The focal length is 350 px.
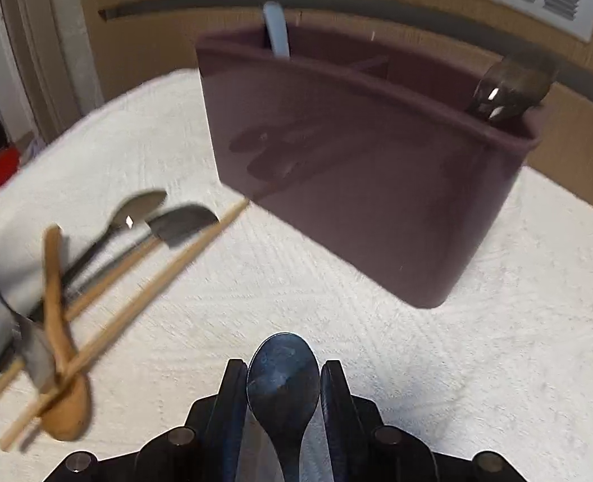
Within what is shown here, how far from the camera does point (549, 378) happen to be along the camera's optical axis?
13.8cm

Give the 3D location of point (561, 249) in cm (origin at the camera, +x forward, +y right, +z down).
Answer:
(20.6, 20.1, -0.1)

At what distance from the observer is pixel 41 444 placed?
110mm

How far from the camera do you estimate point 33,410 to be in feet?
0.369

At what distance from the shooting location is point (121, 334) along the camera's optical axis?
0.512 ft

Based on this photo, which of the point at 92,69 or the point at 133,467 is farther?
the point at 92,69

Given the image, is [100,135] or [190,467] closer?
[190,467]

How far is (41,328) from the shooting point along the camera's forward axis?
0.496 ft

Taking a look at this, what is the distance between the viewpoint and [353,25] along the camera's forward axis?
30.6cm

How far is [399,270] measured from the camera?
0.164m

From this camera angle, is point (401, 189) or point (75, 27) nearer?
point (401, 189)

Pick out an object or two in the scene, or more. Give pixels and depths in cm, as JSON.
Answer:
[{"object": "steel spoon", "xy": [286, 394], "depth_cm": 11.1}, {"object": "wooden spoon", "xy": [62, 349], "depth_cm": 13.6}]

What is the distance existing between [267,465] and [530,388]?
0.135 meters

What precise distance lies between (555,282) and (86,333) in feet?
0.947

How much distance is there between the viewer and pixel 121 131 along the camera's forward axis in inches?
12.08

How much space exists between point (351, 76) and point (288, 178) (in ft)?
0.244

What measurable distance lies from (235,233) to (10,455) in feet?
0.602

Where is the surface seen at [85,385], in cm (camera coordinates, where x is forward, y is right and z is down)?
(12.9, -9.8, 6.5)
